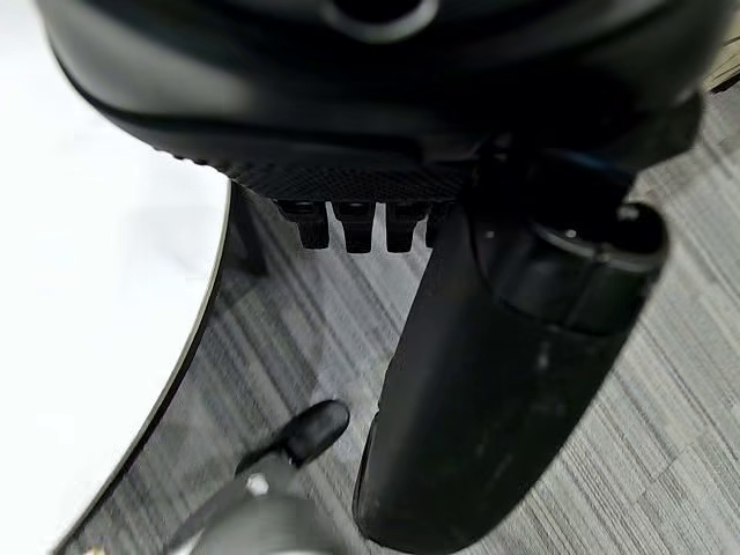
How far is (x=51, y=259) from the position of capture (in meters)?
0.24

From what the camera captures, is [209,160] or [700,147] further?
[700,147]

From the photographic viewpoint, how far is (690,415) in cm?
74.9

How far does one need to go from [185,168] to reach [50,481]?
232 mm

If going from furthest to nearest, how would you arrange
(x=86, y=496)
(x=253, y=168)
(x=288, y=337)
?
(x=288, y=337) → (x=86, y=496) → (x=253, y=168)

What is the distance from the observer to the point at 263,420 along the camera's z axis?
1.960 ft

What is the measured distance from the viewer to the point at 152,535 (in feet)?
1.75

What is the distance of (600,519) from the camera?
65.8 centimetres

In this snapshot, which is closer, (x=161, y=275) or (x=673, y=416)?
(x=161, y=275)

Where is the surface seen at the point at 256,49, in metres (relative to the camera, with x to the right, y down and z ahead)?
(-0.016, -0.029, 0.042)

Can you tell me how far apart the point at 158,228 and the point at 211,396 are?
1.351 feet

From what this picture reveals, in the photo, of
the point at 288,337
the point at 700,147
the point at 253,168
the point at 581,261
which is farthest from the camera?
the point at 700,147

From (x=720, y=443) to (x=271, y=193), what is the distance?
1.05 metres

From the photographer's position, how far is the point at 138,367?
0.791 ft

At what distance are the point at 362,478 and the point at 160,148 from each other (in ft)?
0.28

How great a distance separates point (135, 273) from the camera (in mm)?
253

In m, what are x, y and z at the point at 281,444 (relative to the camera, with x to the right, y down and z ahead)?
(-0.174, 0.248, 0.578)

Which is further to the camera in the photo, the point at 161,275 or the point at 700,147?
the point at 700,147

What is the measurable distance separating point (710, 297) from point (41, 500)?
3.891ft

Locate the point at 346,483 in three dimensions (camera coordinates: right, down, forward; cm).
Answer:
(-7.1, 32.3, 59.8)

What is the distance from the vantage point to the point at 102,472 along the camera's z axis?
0.739 feet

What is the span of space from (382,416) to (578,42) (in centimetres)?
7.0

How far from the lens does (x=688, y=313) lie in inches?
32.23
